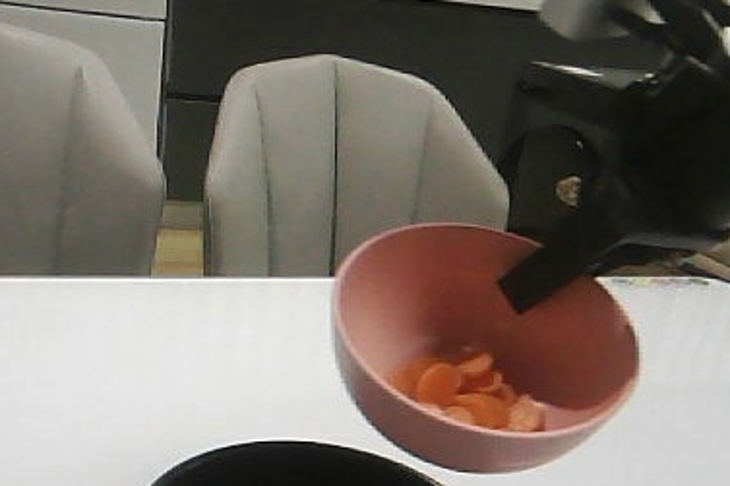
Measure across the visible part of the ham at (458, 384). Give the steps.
True size ≈ 6.4 cm
Edge pixels: (400, 373), (539, 401)
Apparent size = sqrt((539 - 400)^2 + (401 - 373)^2) = 142 px
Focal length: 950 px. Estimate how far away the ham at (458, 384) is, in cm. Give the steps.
Distance = focal length * true size / apparent size = 950 * 6.4 / 142 = 42.8 cm
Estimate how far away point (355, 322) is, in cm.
42.7
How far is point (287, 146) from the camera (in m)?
1.407
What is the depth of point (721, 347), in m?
0.970
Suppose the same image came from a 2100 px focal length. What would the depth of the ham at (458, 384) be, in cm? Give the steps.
Distance = focal length * true size / apparent size = 2100 * 6.4 / 142 = 94.6 cm
